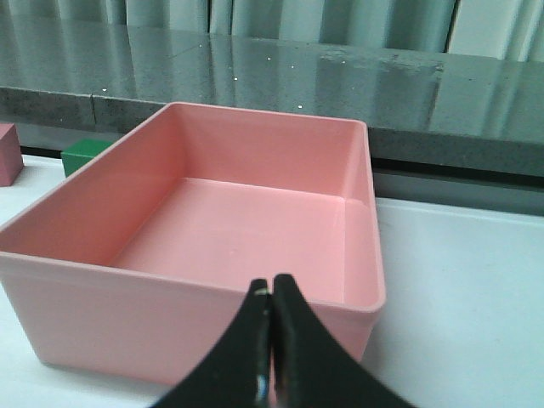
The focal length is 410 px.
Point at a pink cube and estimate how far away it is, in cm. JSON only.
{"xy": [10, 149], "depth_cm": 52.0}
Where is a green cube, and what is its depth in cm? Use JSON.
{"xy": [82, 152], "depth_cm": 48.8}
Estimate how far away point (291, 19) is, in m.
0.94
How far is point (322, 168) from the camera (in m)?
0.51
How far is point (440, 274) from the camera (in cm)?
40.6
